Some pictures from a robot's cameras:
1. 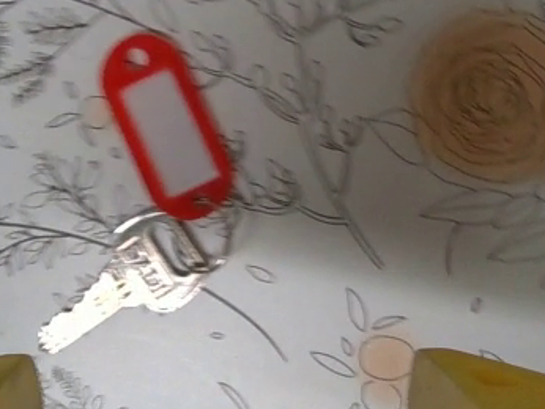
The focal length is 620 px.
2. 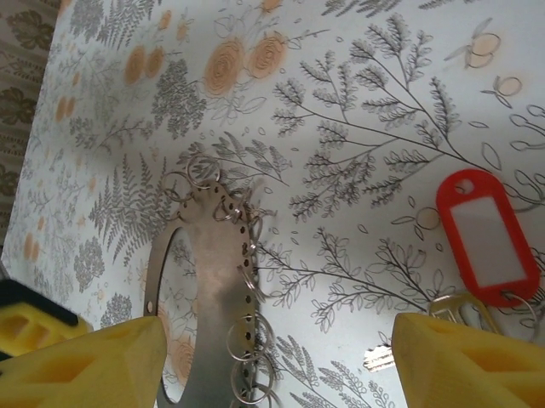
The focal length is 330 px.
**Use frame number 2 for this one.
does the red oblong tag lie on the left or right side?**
Right

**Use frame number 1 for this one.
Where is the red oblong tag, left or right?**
Left

